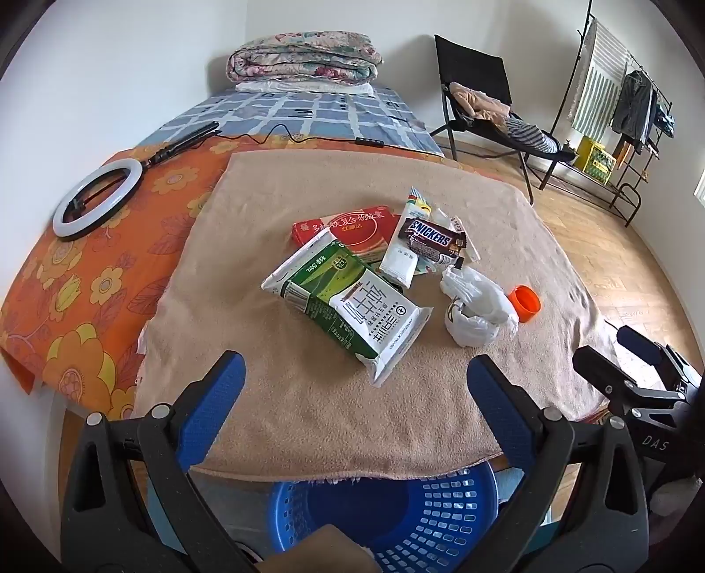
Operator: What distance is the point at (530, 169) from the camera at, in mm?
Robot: Roughly 1527 mm.
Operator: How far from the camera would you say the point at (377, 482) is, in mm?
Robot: The depth is 358 mm.
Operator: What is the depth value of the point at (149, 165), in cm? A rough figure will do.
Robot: It's about 42 cm away.
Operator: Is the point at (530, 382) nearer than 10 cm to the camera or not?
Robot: No
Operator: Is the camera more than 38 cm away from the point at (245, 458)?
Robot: No
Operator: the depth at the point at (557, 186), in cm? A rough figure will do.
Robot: I'd say 155 cm.
